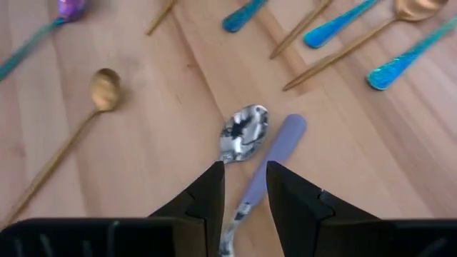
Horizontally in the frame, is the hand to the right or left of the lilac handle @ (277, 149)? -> Left.
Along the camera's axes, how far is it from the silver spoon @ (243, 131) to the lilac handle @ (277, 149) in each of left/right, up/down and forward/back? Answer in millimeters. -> Right: 28 mm; down: 15 mm; forward: 6 mm.
